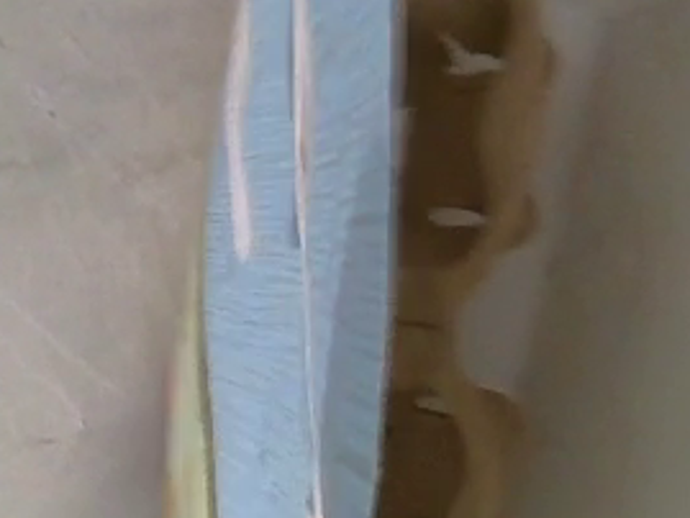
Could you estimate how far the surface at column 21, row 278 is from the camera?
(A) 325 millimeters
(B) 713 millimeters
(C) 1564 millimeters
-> (A) 325 millimeters
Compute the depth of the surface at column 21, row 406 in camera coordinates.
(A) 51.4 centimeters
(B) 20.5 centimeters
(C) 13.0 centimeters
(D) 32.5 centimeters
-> (D) 32.5 centimeters
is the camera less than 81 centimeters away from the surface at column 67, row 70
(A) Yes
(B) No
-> (A) Yes
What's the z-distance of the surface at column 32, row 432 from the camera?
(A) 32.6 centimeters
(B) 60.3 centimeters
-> (A) 32.6 centimeters
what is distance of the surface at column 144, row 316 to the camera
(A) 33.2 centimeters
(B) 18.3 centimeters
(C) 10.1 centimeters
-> (A) 33.2 centimeters
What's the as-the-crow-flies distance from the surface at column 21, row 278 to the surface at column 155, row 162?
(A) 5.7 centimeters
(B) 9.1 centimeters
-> (A) 5.7 centimeters
